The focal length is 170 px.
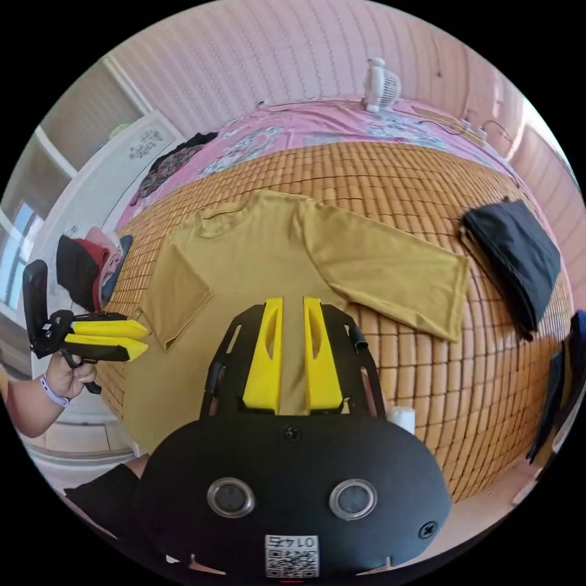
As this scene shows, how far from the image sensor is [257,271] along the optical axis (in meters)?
0.251

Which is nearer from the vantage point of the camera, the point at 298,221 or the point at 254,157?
the point at 298,221

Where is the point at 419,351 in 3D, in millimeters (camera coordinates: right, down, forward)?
(142, 58, 157)

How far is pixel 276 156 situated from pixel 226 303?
0.409 meters

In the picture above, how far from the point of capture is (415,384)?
0.483ft

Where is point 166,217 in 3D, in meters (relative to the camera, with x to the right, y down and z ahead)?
(-0.401, -0.259, 0.414)

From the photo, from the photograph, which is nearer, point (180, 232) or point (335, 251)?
point (335, 251)

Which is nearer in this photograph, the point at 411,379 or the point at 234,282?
the point at 411,379

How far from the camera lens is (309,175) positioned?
0.975 feet

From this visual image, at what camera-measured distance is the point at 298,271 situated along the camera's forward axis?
0.232m

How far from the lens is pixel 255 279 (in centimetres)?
24.7

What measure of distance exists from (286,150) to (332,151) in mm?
135

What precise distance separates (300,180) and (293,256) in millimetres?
190

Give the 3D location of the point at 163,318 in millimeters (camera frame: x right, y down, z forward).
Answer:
(-250, 36, 271)

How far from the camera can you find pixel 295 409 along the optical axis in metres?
0.171

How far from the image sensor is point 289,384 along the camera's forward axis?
7.19 inches

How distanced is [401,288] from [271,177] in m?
0.349

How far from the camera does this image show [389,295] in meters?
0.188

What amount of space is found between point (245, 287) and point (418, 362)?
24.7 cm

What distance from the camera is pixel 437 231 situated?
19.6 centimetres

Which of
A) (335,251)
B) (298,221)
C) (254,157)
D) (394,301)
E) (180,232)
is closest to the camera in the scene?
(394,301)

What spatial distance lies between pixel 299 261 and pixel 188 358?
22.5cm

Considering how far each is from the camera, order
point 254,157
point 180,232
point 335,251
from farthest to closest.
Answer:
point 254,157
point 180,232
point 335,251
